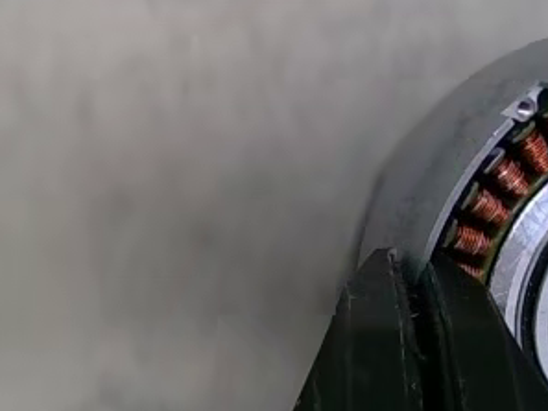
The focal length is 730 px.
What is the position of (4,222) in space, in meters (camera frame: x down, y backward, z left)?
(0.002, -0.103, 0.037)

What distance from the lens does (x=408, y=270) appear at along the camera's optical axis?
9.9 centimetres

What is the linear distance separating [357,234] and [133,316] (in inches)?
1.51

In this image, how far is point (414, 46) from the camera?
123 millimetres

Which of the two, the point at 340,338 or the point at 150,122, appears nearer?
the point at 340,338

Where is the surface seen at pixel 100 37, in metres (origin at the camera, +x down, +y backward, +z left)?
(-0.024, -0.105, 0.025)

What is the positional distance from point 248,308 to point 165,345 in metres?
0.01

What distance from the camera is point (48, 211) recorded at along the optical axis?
10.5 centimetres

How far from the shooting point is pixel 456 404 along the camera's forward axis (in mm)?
69

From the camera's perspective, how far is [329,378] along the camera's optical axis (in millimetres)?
72

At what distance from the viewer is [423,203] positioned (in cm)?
10.0

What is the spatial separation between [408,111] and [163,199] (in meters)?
0.04

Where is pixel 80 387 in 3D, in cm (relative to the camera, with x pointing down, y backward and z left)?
(2.7, -10.9, 2.8)

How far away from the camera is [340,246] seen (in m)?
0.12

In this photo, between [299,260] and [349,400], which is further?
[299,260]

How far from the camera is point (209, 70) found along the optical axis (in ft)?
0.36

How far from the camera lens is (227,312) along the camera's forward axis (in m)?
0.12

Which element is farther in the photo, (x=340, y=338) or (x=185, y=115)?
(x=185, y=115)

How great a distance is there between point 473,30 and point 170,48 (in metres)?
0.06

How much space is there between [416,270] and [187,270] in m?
0.04
